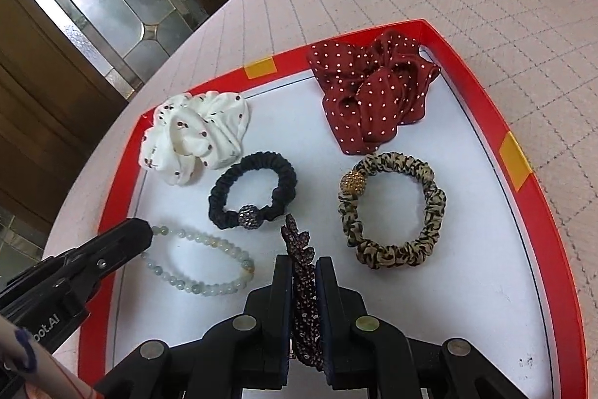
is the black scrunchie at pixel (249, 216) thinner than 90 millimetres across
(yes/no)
Yes.
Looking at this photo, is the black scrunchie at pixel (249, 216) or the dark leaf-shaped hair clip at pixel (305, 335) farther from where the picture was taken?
black scrunchie
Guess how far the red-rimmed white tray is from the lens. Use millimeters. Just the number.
108
